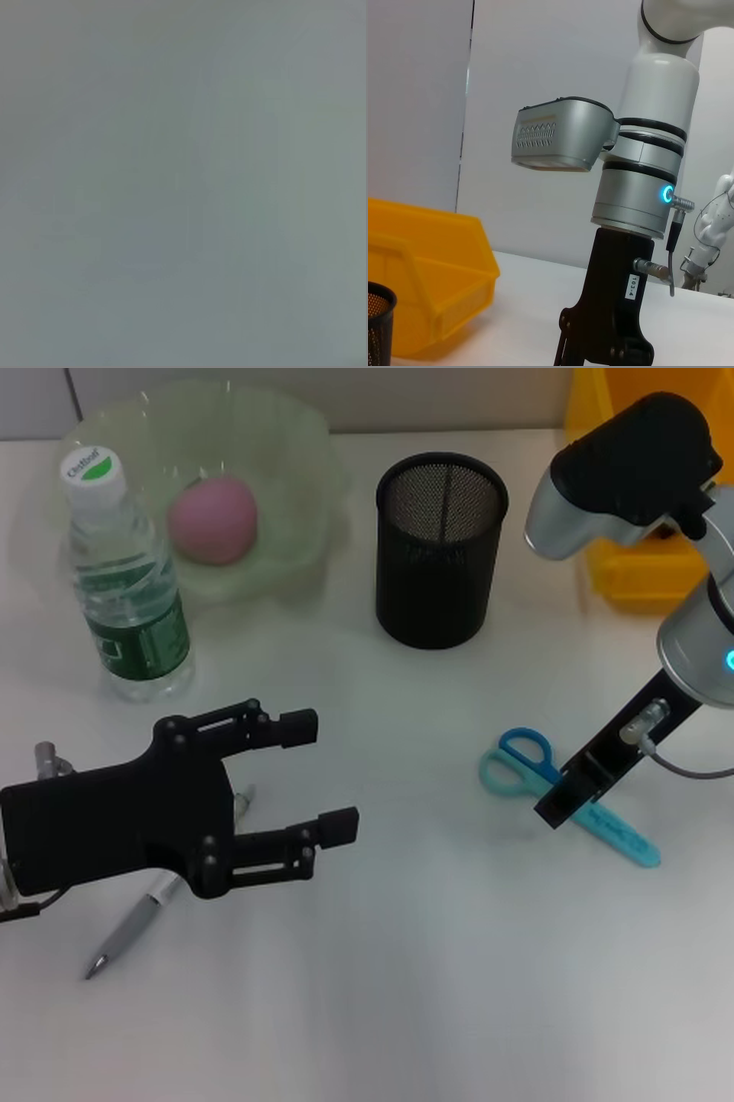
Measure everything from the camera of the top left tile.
distance from camera to the surface at (202, 346) = 213 millimeters
the surface at (156, 269) depth value = 221 millimeters
depth of the surface at (314, 342) = 209 millimeters
the surface at (151, 165) camera depth = 229 millimeters
the surface at (151, 165) to the surface at (33, 157) dist = 32 millimeters
d(the surface at (314, 342), the surface at (156, 269)) = 44 millimeters
the surface at (33, 157) depth (from camera) = 236 millimeters
